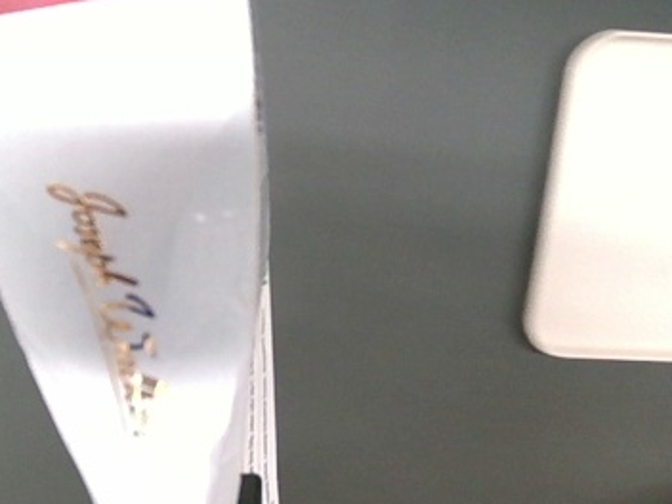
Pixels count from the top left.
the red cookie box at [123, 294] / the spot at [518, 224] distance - 55.9 cm.
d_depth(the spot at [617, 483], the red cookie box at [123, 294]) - 61.2 cm.
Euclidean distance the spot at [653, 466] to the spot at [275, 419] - 35.1 cm.
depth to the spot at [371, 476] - 67.1 cm.
